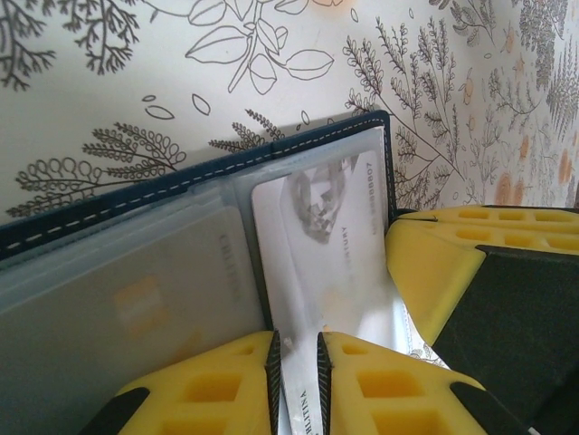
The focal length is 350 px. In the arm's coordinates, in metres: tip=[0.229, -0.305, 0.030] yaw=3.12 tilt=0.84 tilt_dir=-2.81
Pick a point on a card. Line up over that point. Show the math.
Card: at (317, 263)
Where the gripper would land: (283, 339)
Offset right in the image: about 0.015 m
Offset up in the image: about 0.018 m
Image right, in the arm's axes = (cos(yaw), sin(yaw)) = (cos(3.12), sin(3.12)) = (-1.000, 0.022)
Image up, in the arm's axes = (-sin(yaw), cos(yaw)) = (-0.022, -1.000)
Move = offset right * image right + offset up * image up = 0.015 * (-1.000, 0.022) + 0.018 * (-0.022, -1.000) = (-0.015, -0.018) m
New position = tip + move = (0.229, -0.305) + (-0.015, -0.018) = (0.214, -0.323) m
Length of the move = sqrt((-0.015)^2 + (-0.018)^2) = 0.023 m
Lined up before moving (within 0.02 m)? 0.023 >= 0.02, so no
